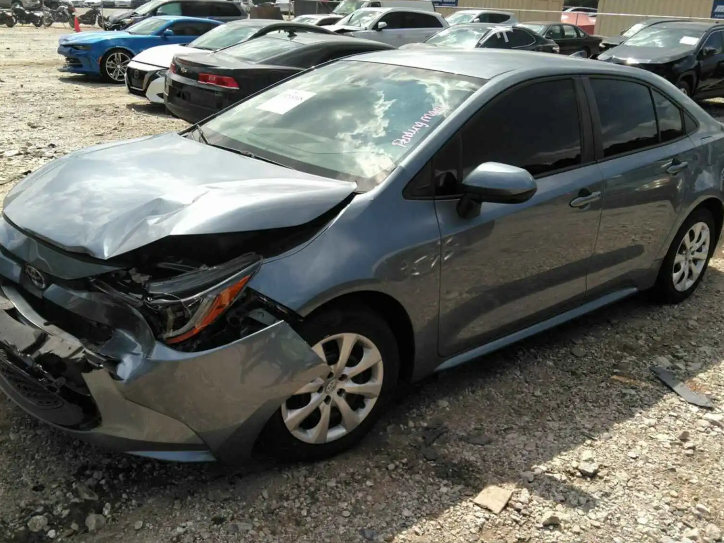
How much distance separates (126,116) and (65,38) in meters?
5.10

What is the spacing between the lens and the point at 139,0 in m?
54.7

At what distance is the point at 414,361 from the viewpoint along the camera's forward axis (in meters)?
3.26

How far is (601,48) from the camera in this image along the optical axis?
61.5 feet

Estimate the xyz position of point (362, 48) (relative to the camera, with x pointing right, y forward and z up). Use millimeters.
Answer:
(12, 9139, 2916)

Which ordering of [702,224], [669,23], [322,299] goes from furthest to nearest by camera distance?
[669,23] > [702,224] > [322,299]

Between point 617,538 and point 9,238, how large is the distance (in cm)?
281

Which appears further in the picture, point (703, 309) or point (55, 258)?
point (703, 309)

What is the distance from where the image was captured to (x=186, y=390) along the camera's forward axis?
2.53 m

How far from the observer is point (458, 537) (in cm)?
275

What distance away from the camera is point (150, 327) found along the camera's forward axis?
254cm

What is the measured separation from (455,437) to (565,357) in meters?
1.17

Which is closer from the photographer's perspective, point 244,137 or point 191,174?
point 191,174

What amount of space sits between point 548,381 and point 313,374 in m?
1.71

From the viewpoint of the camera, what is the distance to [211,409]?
2.60 meters

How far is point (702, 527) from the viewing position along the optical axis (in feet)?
9.57

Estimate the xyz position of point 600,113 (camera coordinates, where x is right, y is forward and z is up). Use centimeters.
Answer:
(137, 403, 91)

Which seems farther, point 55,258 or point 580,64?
point 580,64

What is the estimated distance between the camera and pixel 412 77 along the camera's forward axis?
147 inches

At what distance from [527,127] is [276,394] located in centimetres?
194

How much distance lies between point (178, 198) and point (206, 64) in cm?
602

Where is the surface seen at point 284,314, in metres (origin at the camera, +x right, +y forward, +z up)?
(-0.29, 2.67, -0.16)

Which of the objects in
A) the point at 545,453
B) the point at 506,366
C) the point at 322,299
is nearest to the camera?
the point at 322,299
